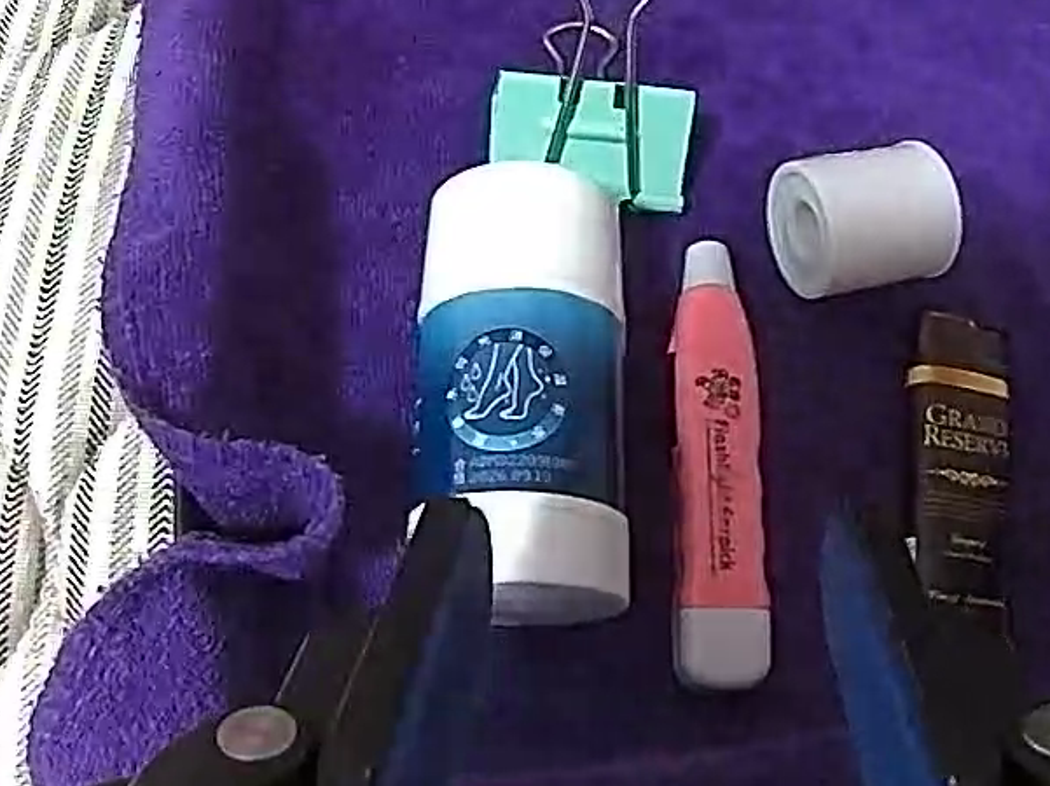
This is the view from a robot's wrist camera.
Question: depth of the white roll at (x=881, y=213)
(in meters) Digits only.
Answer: 0.209

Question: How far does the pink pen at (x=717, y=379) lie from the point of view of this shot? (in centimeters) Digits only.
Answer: 19.8

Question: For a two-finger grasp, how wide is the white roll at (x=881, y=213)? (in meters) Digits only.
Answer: 0.028

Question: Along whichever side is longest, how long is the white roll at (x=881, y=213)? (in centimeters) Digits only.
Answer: 4.0

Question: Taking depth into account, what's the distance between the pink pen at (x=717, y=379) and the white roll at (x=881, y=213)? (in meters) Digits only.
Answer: 0.047

